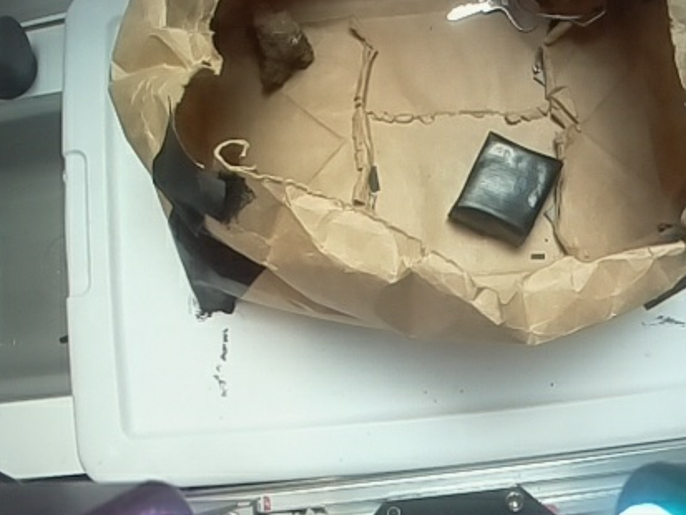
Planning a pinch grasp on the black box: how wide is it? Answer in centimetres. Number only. 4.1
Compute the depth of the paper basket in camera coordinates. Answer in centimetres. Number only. 18.3
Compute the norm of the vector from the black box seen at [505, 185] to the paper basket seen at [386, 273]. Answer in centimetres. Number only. 12.4
